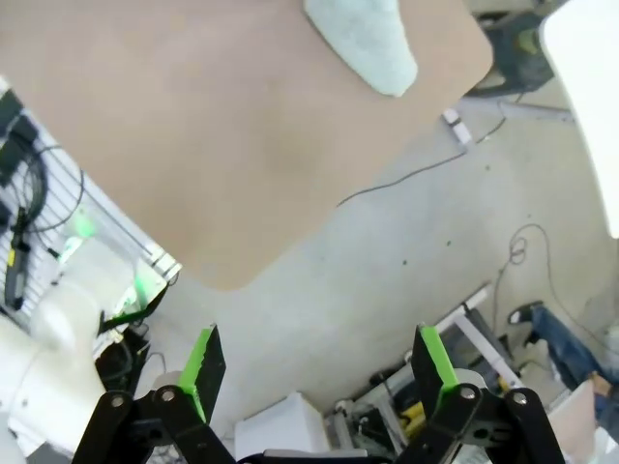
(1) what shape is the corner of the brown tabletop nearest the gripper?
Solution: it's a rounded corner.
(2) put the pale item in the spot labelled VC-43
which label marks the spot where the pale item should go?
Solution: VC-43
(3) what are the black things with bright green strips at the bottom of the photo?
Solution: the gripper's fingers
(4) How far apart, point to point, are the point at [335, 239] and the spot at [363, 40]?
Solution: 1.22 m
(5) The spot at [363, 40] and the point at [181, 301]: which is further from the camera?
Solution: the point at [181, 301]
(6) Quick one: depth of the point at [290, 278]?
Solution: 1.60 m
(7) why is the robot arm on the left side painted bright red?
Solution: it isn't red, the arm on the left is white.
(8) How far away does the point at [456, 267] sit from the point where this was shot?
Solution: 1.73 m
